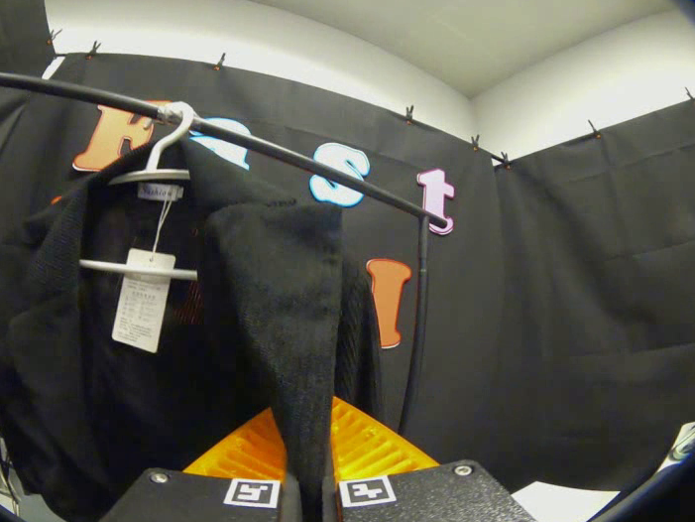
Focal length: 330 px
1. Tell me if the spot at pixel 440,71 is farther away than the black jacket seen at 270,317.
yes
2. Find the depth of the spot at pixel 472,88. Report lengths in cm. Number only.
238.0
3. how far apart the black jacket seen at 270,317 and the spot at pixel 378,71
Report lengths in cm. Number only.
247.4
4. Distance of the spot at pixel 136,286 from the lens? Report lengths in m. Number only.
0.241
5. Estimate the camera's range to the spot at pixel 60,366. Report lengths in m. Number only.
0.175
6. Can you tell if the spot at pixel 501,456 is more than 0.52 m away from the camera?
yes
